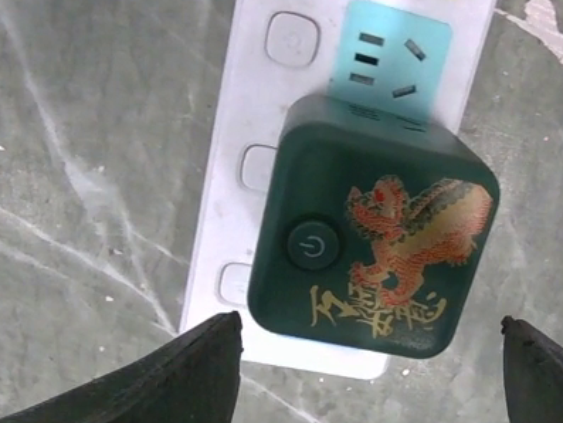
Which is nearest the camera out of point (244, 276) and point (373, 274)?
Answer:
point (373, 274)
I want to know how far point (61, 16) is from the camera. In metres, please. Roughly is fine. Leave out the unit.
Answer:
0.23
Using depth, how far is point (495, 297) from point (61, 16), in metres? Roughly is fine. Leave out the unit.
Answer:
0.19
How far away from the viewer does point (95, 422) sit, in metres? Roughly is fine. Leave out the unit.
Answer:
0.09
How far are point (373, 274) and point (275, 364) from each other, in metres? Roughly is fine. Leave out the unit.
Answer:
0.12
